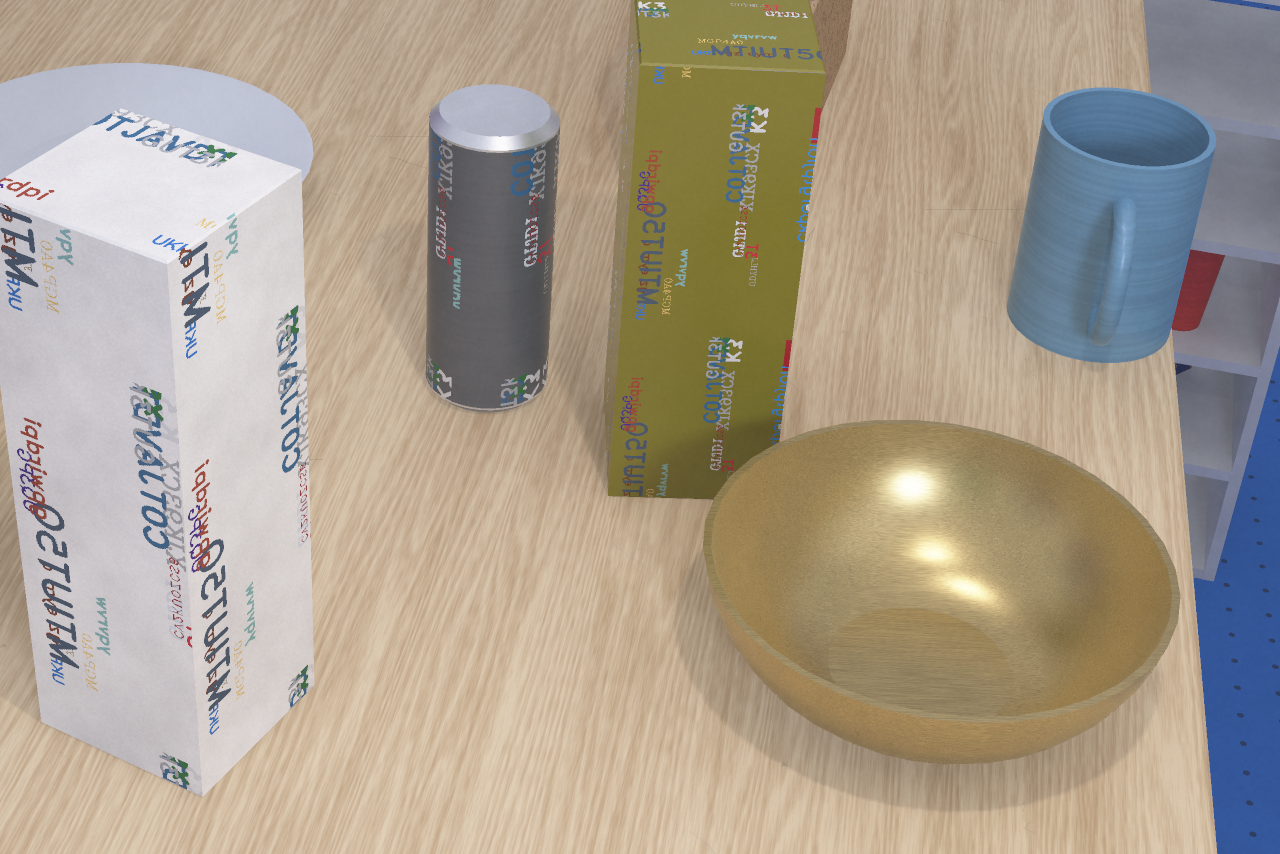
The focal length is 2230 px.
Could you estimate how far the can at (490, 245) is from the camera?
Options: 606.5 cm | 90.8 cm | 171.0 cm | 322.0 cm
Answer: 90.8 cm
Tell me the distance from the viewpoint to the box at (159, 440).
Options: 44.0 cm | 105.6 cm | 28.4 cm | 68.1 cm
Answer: 68.1 cm
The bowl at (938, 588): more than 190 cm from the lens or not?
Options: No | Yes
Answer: No
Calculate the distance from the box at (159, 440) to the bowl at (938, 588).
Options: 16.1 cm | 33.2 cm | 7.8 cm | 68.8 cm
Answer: 33.2 cm
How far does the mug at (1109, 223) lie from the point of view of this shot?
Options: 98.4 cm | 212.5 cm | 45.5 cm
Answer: 98.4 cm
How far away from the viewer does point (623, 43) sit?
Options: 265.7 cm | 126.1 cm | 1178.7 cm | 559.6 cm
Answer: 126.1 cm
